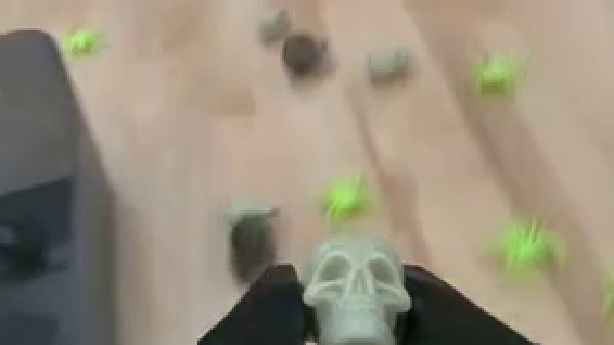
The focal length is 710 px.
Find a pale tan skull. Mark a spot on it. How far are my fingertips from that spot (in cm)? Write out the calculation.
Where the fingertips would meet: pixel (337, 313), depth: about 11.0 cm
Pale tan skull: pixel (352, 298), depth: about 9.5 cm
Forward = object depth - fingertip depth = 9.5 - 11.0 = -1.5 cm
Right of the fingertips: about 0.1 cm
Down from the fingertips: about -0.4 cm
Straight-line distance = sqrt(forward^2 + right^2 + down^2) = sqrt((-1.5)^2 + 0.1^2 + (-0.4)^2) = 1.6 cm
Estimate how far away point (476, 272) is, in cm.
27.4
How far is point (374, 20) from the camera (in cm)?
39.5
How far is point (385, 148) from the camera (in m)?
0.327
